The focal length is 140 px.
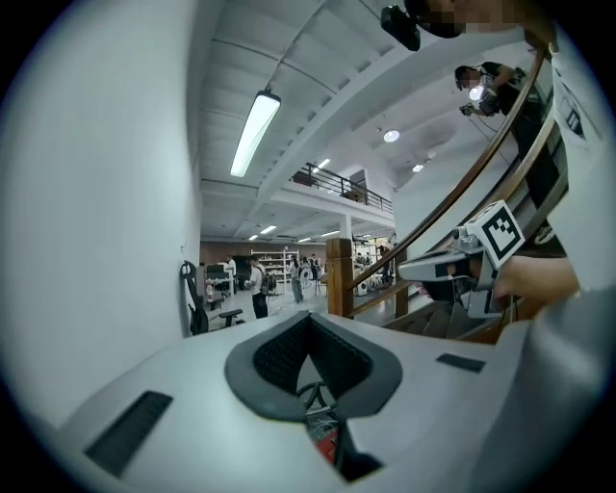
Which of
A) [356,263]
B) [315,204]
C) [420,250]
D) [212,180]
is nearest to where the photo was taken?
[420,250]

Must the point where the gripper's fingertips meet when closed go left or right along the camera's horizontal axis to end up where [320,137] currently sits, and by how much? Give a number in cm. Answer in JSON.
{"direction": "right", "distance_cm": 12.6}

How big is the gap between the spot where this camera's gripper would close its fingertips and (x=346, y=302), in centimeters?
104.7

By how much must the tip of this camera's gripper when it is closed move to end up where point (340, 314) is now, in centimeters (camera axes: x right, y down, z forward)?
(24.4, 48.6, 91.2)

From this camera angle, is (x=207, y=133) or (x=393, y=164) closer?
(x=207, y=133)

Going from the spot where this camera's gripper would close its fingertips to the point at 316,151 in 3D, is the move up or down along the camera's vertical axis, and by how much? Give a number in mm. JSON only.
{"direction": "up", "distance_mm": 1113}

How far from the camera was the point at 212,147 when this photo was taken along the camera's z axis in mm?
1462

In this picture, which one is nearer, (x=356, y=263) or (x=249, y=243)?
(x=356, y=263)

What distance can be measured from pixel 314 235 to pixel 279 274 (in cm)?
220.3

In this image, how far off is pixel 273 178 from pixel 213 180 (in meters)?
1.20

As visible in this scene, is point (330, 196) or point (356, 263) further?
point (356, 263)

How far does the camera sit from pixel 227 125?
3.912 ft

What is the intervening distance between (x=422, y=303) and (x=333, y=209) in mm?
2862

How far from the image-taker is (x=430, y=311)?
0.57 meters

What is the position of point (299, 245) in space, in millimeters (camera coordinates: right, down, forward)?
(-318, 75, 6380)

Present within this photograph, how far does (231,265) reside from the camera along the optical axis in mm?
5034

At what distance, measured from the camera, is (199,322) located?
1.14 metres

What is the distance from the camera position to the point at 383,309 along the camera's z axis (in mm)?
2696

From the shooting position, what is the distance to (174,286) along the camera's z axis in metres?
0.97

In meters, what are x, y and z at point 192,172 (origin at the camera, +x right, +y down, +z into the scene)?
(-1.393, -0.863, 1.404)

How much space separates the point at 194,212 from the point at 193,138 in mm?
1260

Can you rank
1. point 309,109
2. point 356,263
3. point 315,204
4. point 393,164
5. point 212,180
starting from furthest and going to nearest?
point 393,164 → point 356,263 → point 315,204 → point 212,180 → point 309,109

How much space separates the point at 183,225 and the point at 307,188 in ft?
8.54

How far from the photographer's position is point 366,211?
4.56m

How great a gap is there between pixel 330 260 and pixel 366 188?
18.193ft

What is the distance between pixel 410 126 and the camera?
3551mm

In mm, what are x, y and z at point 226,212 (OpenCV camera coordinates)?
(-2295, -888, 3801)
